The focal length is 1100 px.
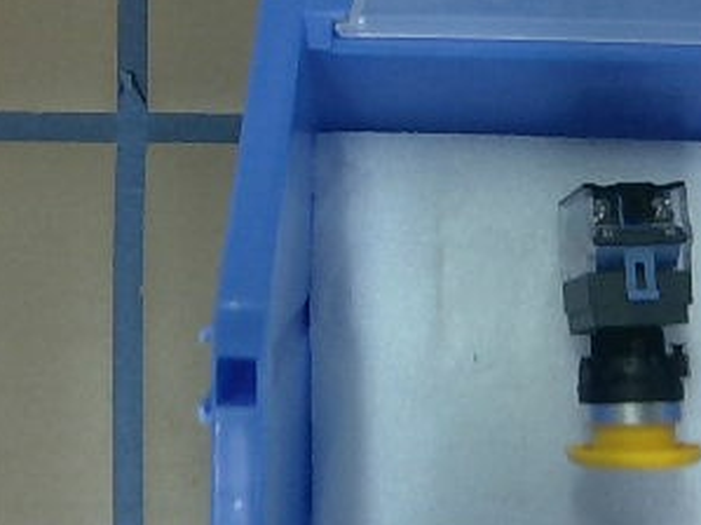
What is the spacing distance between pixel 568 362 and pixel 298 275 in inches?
3.82

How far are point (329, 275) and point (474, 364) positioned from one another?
0.184 feet

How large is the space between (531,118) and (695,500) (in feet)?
0.452

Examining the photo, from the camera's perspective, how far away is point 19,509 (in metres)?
0.406

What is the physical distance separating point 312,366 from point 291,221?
7.6 centimetres

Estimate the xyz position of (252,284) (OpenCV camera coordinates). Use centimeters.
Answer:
(-2.3, 0.5, 26.1)

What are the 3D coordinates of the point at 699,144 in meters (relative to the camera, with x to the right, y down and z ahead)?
(0.116, -0.039, 0.358)

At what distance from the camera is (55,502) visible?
15.97 inches

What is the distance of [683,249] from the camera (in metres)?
0.318

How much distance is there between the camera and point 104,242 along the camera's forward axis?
1.306ft

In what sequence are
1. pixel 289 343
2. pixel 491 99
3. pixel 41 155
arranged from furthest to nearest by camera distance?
1. pixel 41 155
2. pixel 491 99
3. pixel 289 343

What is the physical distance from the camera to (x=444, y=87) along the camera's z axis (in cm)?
33.6

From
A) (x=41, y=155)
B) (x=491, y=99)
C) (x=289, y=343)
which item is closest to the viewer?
(x=289, y=343)

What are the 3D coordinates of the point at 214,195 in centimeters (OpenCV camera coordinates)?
(-4.9, -2.4, 39.7)

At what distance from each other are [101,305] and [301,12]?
0.140 m

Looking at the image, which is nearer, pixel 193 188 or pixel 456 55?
pixel 456 55

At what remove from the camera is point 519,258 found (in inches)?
14.07

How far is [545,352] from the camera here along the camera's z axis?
0.358 metres

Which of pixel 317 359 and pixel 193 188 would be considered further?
pixel 193 188

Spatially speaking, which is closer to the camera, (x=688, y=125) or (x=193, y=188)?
(x=688, y=125)

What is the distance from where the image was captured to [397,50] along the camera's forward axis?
0.321 m

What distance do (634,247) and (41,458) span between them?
0.747 feet

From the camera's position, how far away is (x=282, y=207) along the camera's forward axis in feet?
0.923
